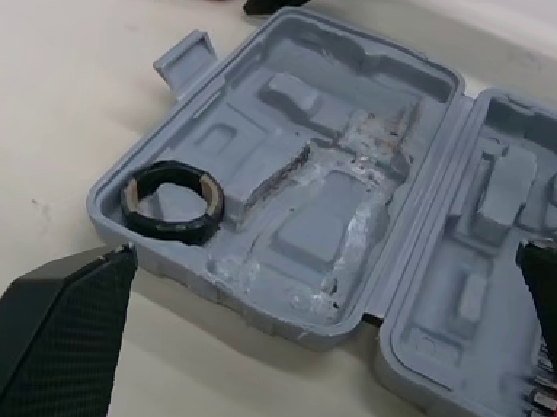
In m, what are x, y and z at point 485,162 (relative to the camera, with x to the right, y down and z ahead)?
(0.105, -0.024, 0.289)

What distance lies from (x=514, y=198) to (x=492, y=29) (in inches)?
7.52

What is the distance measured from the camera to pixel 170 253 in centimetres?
21.8

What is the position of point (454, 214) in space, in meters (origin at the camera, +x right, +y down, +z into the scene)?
(0.079, 0.003, 0.258)

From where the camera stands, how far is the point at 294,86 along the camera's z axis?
30.0 centimetres

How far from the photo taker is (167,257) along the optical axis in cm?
21.7

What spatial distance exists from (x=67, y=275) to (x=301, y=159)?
0.681 feet

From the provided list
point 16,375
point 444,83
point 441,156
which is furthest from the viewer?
point 444,83

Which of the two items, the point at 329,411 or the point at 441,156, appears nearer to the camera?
the point at 329,411

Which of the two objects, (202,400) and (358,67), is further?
(358,67)

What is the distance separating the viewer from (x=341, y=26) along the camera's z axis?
0.34 meters

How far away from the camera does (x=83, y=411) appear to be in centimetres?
7.8

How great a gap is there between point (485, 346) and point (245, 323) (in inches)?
3.73

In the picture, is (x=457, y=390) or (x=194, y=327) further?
(x=194, y=327)

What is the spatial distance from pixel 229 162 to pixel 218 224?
0.04m

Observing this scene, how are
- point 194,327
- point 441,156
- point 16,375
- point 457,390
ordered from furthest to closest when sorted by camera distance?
point 441,156
point 194,327
point 457,390
point 16,375

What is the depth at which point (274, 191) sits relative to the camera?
0.865 feet

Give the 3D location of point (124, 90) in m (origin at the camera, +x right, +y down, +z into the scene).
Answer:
(-0.083, -0.063, 0.308)

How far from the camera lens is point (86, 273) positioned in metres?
0.08

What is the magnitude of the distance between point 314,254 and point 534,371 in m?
0.10

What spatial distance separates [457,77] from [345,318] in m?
0.18

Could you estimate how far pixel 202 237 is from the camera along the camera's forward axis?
234 mm

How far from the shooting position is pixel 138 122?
29.3 centimetres
